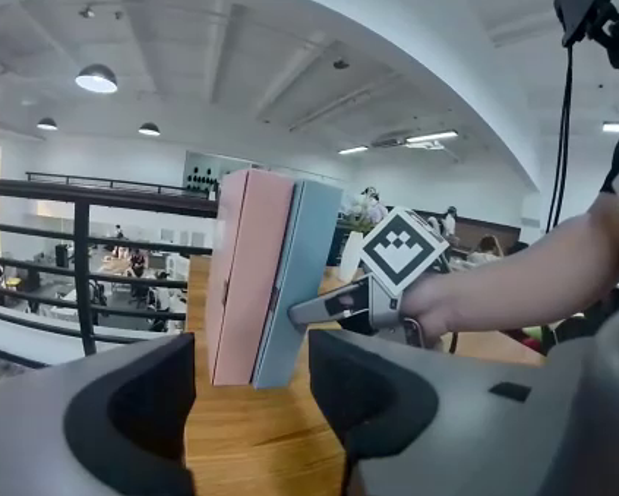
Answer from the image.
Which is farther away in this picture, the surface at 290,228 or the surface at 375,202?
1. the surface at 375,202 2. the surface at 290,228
1.
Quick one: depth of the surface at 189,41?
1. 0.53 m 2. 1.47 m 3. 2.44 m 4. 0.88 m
3.
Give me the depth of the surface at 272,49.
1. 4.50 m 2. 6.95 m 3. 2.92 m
3.
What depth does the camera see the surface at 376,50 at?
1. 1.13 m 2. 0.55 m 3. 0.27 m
1.
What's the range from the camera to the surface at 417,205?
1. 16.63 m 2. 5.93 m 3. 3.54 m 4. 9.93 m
2.
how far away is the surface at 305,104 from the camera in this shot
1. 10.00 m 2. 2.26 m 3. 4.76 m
3.
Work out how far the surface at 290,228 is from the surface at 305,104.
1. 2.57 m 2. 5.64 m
2.
